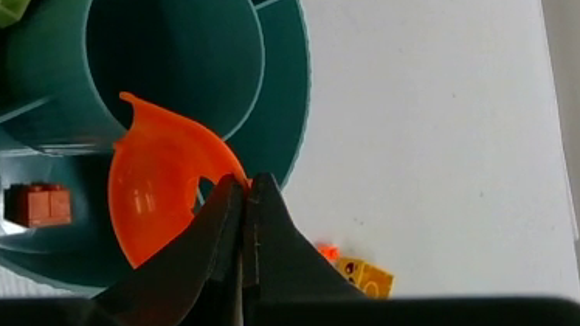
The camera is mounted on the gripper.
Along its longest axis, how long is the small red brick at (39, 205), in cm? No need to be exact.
3 centimeters
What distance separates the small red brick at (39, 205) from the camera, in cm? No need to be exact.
23 centimeters
